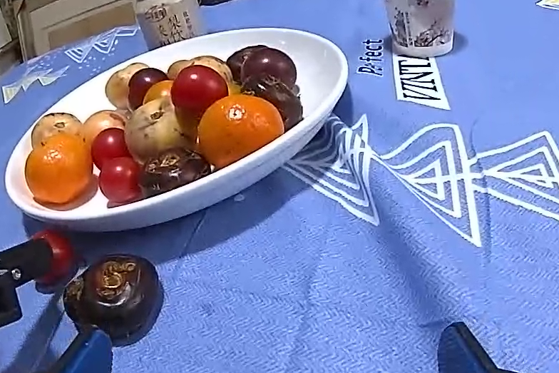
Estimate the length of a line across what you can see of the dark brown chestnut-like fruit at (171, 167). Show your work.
Actual size ≈ 3.7 cm
Opposite edges: (140, 180), (202, 156)
Size in pixels = √((202 − 140)² + (180 − 156)²) = 66 px
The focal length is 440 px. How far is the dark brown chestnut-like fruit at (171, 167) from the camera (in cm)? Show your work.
Distance from the camera = focal length × actual size ÷ size in pixels = 440 × 3.7 ÷ 66 = 24.7 cm
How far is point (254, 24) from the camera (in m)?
0.477
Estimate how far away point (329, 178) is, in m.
0.248
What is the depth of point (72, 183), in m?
0.256
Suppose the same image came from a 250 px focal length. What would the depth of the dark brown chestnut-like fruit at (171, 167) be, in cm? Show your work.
Distance from the camera = focal length × actual size ÷ size in pixels = 250 × 3.7 ÷ 66 = 14.0 cm
